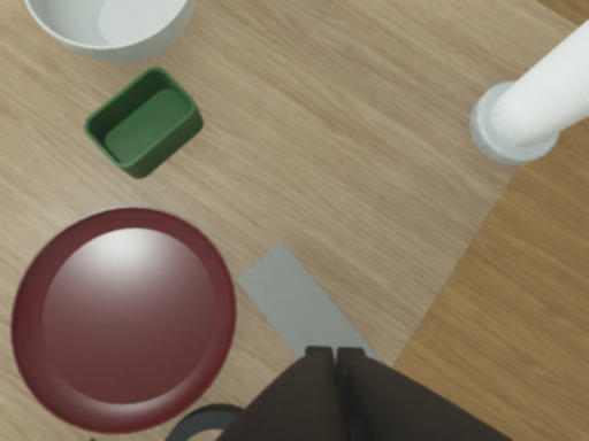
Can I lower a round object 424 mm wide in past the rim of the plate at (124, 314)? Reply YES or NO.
NO

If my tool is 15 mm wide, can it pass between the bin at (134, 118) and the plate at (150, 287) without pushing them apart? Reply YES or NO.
YES

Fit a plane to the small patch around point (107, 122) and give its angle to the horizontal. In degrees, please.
90 degrees

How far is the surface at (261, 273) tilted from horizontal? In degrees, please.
0 degrees

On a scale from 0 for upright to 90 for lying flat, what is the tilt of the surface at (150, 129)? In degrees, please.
90 degrees

